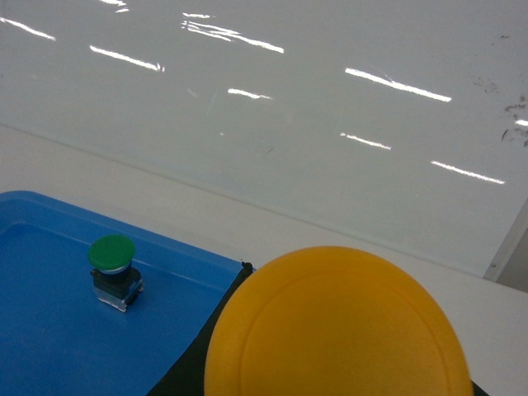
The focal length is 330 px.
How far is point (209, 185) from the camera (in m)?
0.503
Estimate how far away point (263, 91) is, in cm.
44.8
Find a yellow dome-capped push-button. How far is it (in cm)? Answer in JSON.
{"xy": [339, 327], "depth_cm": 6.7}
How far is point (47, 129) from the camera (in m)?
0.519
